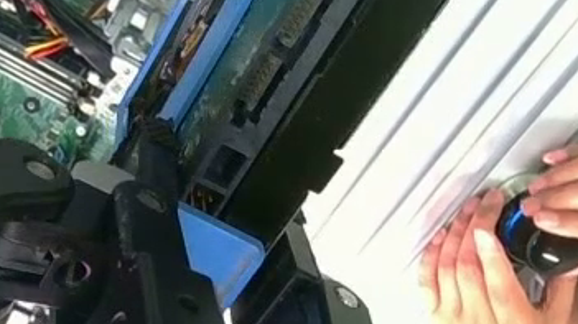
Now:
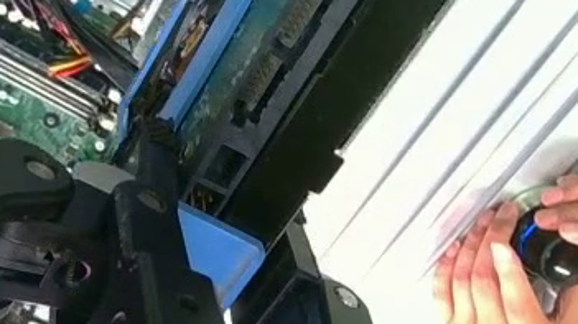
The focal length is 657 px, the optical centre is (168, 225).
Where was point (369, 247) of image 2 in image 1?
[354, 235]
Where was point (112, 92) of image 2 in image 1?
[92, 76]
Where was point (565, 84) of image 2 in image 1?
[551, 69]
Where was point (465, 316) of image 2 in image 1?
[451, 304]
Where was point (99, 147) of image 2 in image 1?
[80, 132]
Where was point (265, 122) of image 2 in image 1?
moved
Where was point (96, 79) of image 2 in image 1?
[75, 62]
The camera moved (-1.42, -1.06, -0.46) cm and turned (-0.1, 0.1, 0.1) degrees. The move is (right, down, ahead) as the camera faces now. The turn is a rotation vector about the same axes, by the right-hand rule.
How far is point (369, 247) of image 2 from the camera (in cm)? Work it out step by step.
In image 1: (354, 235)
Lens distortion: small
With the camera's turn undone = (354, 235) rotated by (0.1, -0.1, -0.1) degrees = (353, 234)
Disparity in x = 353 - 369 = -16 px
Pixels from centre = 353 - 168 = 185 px
Depth = (focal length * move right - pixels from centre * move ahead) / disparity = (657 * (-1.42) - 185 * (-0.46)) / (-16) = (-932.94 - (-85.1)) / (-16) = -847.84 / (-16) = 53.0 cm
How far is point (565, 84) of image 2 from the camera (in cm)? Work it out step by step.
In image 1: (551, 69)
Lens distortion: too large to triangulate
Estimated depth: about 45.6 cm
